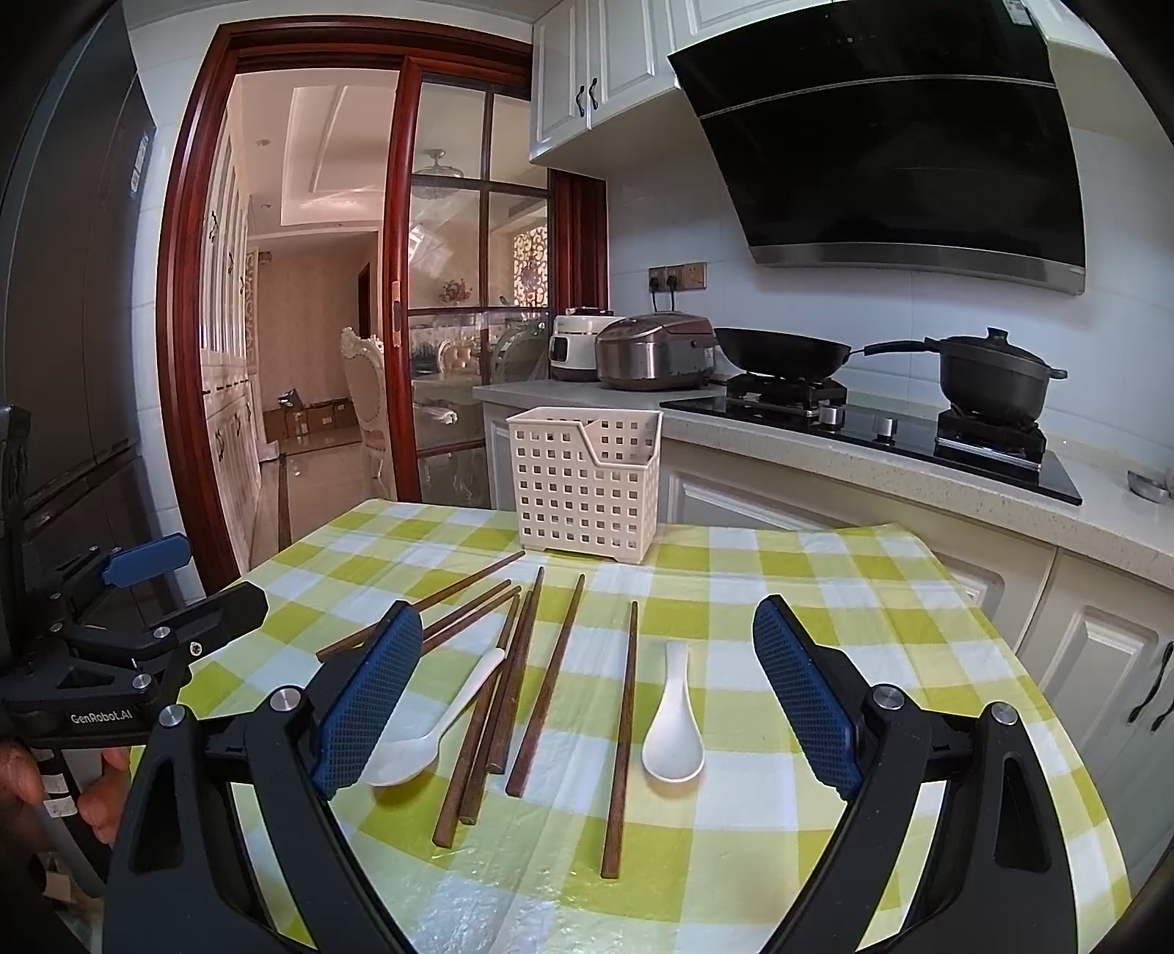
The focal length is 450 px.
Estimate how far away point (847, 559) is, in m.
0.45
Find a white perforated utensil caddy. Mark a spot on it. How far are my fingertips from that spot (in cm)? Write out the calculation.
Where the fingertips would meet: pixel (594, 610), depth ≈ 12.9 cm
White perforated utensil caddy: pixel (585, 465), depth ≈ 44.6 cm
Forward = object depth − fingertip depth = 44.6 − 12.9 = 31.7 cm
Right of the fingertips ≈ -0.6 cm
Down from the fingertips ≈ -5.6 cm
Total distance = √(forward² + right² + down²) = √(31.7² + (-0.6)² + (-5.6)²) = 32.2 cm
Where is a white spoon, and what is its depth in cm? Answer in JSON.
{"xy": [401, 759], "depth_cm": 21.7}
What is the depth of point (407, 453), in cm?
145.8
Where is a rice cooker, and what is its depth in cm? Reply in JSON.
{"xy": [572, 339], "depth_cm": 141.0}
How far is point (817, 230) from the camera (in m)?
0.88
